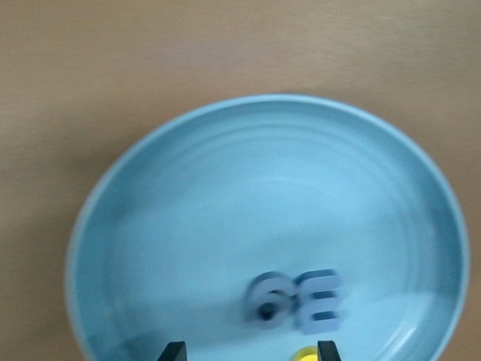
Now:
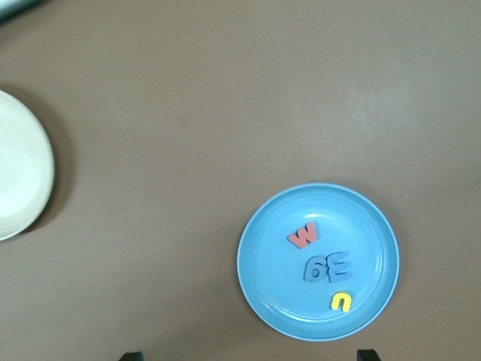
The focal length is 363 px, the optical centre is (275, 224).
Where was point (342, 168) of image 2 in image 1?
[374, 70]
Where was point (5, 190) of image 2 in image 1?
out of view
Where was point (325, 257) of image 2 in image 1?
[294, 280]
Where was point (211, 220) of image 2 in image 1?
[7, 153]
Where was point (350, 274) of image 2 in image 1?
[345, 319]
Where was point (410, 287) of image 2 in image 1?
[449, 348]
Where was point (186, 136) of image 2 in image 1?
out of view
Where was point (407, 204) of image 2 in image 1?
out of view
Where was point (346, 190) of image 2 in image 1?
[383, 130]
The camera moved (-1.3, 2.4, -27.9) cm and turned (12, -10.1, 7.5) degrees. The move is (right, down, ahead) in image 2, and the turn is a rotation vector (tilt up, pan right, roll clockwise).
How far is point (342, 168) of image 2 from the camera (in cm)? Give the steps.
Same point in image 1: (374, 70)
Lens distortion: small
Without the rotation = (374, 70) rotated by (-12, 10.1, -7.5) degrees = (421, 132)
Disparity in x = 421 − 342 = 79 px
Pixels from centre = 421 − 275 = 146 px
Depth = (focal length × move right − pixels from centre × move ahead) ÷ disparity = (363 × (-1.3) − 146 × (-27.9)) ÷ 79 = (-471.9 − (-4073.4)) ÷ 79 = 3601.5 ÷ 79 = 45.6 cm
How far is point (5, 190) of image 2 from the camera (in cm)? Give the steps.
Same point in image 1: out of view, so can't triangulate
Depth by eye ≈ 47.1 cm
